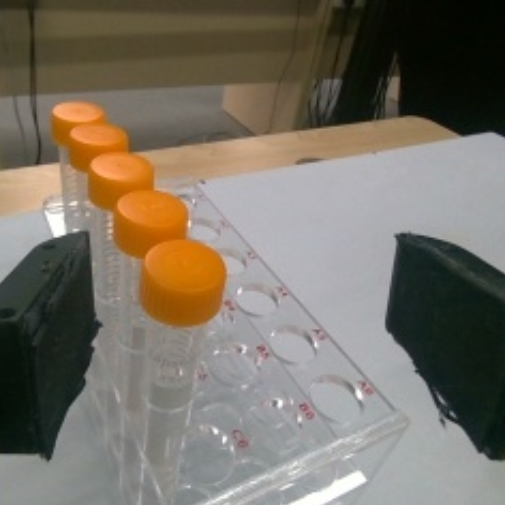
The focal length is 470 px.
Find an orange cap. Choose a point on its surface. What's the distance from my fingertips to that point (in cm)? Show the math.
Where the fingertips would meet: at (235, 264), depth ≈ 11.2 cm
Orange cap: at (182, 270), depth ≈ 11.1 cm
Forward = object depth - fingertip depth = 11.1 - 11.2 = -0.1 cm
Right of the fingertips ≈ -1.2 cm
Down from the fingertips ≈ 0.1 cm
Total distance = √(forward² + right² + down²) = √((-0.1)² + (-1.2)² + 0.1²) = 1.2 cm
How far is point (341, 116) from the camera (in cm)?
150.5
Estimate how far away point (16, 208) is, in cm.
36.5
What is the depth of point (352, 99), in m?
1.456
